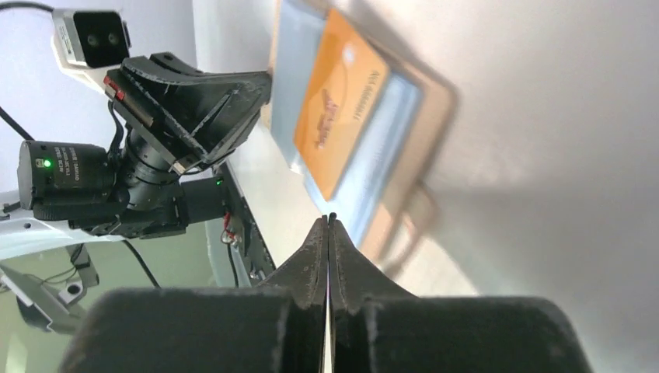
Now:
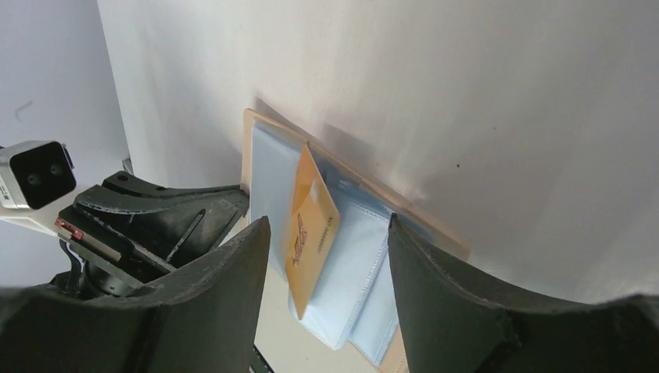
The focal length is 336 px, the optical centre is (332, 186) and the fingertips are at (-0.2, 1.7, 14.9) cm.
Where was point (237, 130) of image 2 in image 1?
[271, 13]
